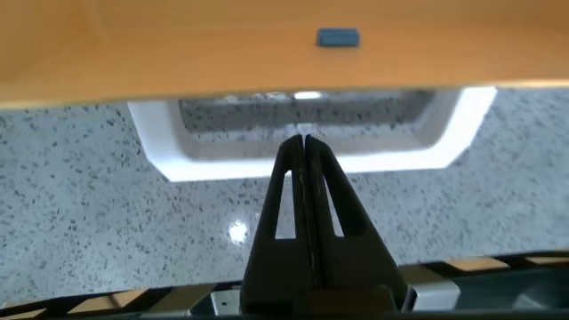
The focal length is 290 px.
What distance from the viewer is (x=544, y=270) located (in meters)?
0.33

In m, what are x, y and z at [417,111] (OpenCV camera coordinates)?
(0.077, -0.026, 0.158)

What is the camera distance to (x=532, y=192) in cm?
20.6

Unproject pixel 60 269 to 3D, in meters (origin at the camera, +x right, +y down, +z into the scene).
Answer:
(-0.159, 0.081, 0.207)

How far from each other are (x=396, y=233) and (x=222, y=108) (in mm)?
162

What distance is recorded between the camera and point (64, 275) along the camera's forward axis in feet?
0.69

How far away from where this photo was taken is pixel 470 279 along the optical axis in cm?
32.6

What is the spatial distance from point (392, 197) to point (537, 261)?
282 mm

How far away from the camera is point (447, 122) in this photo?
12.4cm

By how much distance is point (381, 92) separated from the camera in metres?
0.15

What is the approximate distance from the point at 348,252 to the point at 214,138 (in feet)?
0.34

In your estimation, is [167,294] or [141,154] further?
[167,294]

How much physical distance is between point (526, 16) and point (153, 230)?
9.16 inches

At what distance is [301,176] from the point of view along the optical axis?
9.9 centimetres

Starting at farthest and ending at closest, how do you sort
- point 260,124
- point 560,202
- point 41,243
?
point 560,202, point 41,243, point 260,124

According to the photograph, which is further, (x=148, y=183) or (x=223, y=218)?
(x=223, y=218)

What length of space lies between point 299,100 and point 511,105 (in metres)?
0.12

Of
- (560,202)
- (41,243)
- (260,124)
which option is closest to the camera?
(260,124)

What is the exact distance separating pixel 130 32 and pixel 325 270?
118 mm

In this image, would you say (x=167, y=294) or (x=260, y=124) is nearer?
(x=260, y=124)

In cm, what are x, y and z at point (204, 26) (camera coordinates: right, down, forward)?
(-3.1, -5.5, 12.0)

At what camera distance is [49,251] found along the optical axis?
7.66 inches

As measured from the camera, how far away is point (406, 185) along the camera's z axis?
7.49 inches
